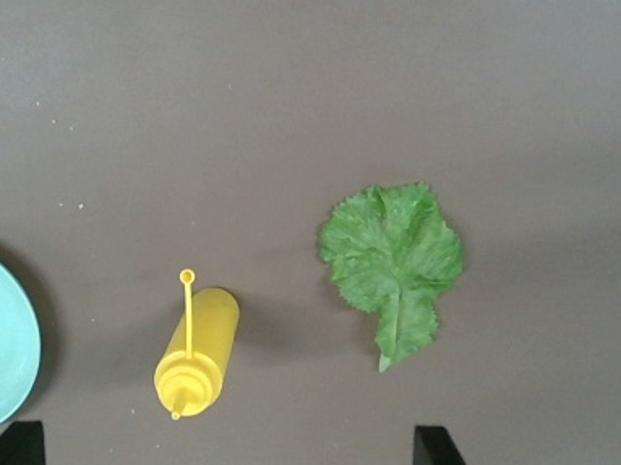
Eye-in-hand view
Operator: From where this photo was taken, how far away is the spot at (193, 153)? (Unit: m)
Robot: Looking through the camera, the spot at (193, 153) is about 0.535 m away.
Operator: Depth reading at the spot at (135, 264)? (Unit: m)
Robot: The z-distance from the camera to the spot at (135, 264) is 0.557 m.
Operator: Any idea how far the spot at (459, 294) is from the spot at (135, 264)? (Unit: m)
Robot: Straight-line distance, the spot at (459, 294) to the spot at (135, 264): 0.291 m.
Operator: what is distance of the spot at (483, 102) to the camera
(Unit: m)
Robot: The spot at (483, 102) appears at a camera distance of 0.529 m.
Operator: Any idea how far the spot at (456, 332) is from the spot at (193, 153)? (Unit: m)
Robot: A string stretched from the spot at (456, 332) to the spot at (193, 153) would measure 0.284 m.
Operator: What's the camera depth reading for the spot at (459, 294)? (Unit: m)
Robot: Relative to the camera, the spot at (459, 294) sits at a depth of 0.568 m.
